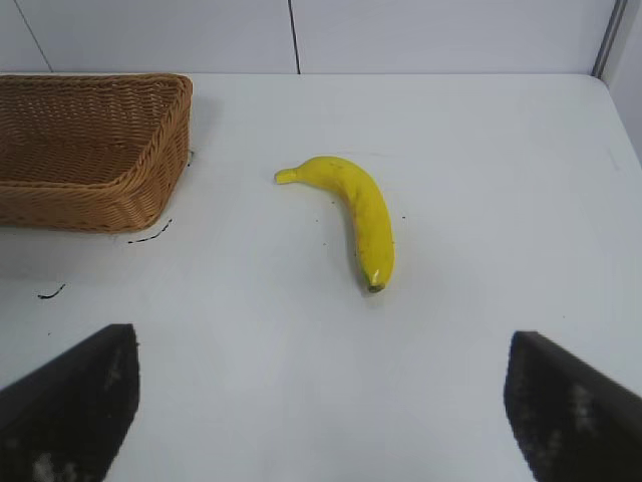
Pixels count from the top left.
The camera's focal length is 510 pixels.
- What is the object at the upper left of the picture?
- A brown woven basket.
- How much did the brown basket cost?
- Can't tell from the photo.
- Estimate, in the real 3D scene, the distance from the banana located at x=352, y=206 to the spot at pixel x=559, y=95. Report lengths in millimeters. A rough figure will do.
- 303 mm.
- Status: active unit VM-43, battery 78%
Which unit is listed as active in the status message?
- The active unit is VM-43.
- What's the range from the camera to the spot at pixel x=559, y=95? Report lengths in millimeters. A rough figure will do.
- 585 mm.
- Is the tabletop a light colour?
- Yes, it is.
